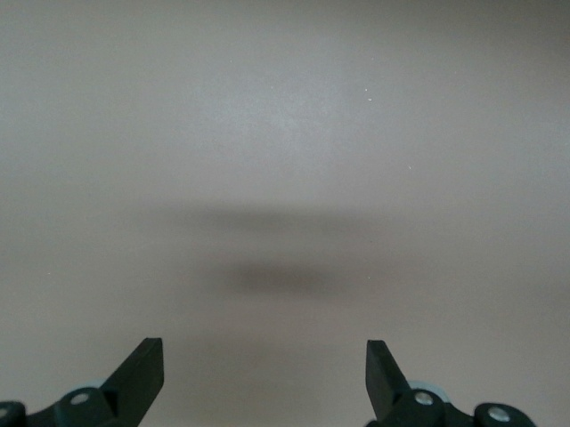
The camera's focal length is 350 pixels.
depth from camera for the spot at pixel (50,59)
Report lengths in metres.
About 0.425 m from the camera.

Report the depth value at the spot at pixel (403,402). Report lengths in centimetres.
Around 9.4 cm.

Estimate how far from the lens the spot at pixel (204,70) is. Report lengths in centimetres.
Roughly 42.8 cm.

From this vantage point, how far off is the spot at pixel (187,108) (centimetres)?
Maybe 43.4 cm.

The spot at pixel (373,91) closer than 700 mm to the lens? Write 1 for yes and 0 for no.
1

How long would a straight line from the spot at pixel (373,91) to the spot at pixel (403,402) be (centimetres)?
Straight line: 40.8 cm.

